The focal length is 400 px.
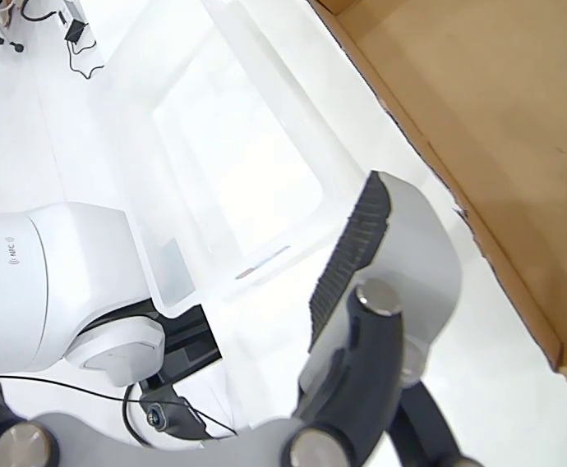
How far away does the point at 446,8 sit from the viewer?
322mm

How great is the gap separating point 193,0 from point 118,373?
0.55m

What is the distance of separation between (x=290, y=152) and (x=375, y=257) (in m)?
0.32

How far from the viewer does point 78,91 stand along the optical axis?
5.962 ft

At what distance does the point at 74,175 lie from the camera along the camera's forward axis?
1.82m

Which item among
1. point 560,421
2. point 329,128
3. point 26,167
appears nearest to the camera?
point 560,421

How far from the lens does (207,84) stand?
449 mm

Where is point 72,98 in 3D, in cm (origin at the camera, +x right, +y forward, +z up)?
(-111.9, 185.1, 71.5)

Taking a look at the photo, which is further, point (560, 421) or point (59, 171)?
point (59, 171)

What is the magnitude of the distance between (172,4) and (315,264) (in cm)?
30.4

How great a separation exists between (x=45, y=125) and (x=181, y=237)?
2.10 meters

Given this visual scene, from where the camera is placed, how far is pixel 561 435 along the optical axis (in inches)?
11.58

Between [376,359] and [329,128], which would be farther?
[329,128]

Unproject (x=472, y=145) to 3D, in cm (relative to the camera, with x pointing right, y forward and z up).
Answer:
(13.3, 31.6, 6.4)

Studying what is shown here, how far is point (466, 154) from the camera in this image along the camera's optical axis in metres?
0.32

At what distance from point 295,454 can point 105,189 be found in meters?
1.83

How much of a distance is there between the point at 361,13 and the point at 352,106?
8.3 centimetres

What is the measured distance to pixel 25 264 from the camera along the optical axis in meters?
0.42

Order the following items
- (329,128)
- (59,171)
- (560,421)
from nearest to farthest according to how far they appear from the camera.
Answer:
(560,421) → (329,128) → (59,171)

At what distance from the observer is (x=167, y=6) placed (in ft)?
1.24

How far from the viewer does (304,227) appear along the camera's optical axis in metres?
0.38

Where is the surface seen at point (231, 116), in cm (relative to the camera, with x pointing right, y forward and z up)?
(-6.0, 43.3, 13.0)

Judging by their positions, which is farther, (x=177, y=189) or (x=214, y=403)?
(x=214, y=403)
